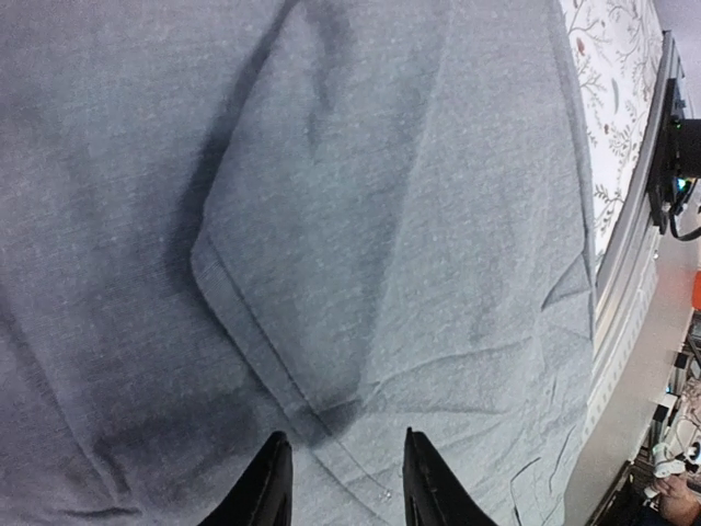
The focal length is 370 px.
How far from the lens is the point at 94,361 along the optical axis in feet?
0.252

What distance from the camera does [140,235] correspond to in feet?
0.256

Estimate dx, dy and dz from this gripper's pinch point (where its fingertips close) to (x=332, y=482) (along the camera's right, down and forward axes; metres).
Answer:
(-0.006, 0.028, 0.022)

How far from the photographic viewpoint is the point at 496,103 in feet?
0.424

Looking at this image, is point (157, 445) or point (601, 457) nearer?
point (157, 445)

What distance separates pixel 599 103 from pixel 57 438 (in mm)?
304

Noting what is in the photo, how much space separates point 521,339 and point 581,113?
0.427 ft

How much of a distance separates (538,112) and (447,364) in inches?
4.65

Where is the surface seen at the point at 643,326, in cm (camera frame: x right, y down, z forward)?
(29.8, 6.8, 29.0)

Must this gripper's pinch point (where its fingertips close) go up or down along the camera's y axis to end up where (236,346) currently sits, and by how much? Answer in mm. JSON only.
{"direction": "up", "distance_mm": 28}

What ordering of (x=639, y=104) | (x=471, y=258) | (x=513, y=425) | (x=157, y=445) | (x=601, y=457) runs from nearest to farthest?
(x=157, y=445) < (x=471, y=258) < (x=513, y=425) < (x=639, y=104) < (x=601, y=457)

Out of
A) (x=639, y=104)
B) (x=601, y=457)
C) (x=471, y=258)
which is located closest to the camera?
(x=471, y=258)

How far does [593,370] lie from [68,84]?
1.050 feet

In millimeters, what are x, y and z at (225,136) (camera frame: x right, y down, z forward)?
(-30, -29, 84)

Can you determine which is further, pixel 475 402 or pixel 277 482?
pixel 475 402

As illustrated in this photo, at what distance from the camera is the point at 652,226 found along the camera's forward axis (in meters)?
0.266

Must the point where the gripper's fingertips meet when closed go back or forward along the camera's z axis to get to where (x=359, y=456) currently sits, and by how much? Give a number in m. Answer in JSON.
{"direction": "forward", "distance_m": 0.026}

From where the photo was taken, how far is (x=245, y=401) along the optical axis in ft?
0.319

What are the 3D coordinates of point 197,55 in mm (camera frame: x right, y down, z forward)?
(-37, -50, 78)

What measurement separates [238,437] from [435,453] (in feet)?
0.184

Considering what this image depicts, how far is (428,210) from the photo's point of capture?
119 millimetres

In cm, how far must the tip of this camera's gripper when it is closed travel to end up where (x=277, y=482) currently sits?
2.6

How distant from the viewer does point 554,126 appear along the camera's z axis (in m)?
0.157

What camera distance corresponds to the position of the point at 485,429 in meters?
0.154

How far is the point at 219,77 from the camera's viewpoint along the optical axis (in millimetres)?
81

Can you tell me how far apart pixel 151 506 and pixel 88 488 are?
21 millimetres

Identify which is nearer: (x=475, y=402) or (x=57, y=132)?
(x=57, y=132)
